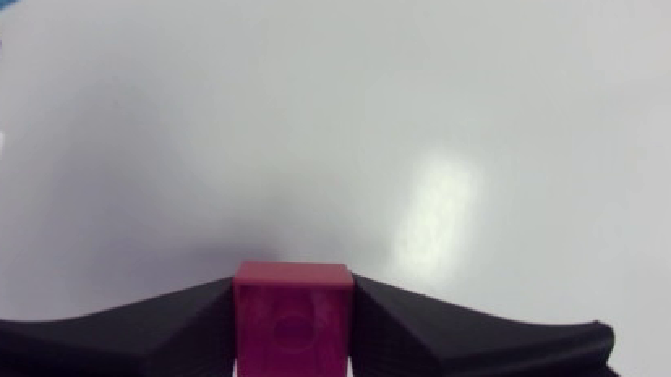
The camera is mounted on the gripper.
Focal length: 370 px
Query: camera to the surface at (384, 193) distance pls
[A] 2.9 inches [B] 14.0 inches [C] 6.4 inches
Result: [C] 6.4 inches
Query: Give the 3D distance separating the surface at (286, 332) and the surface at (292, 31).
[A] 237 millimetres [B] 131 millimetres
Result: [B] 131 millimetres
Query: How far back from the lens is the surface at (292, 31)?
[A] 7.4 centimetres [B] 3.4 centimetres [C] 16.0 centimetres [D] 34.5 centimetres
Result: [C] 16.0 centimetres
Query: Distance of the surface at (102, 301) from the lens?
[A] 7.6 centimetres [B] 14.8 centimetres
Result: [B] 14.8 centimetres
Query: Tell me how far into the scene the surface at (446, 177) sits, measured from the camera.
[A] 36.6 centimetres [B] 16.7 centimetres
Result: [B] 16.7 centimetres
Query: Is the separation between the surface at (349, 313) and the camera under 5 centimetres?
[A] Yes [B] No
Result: [B] No
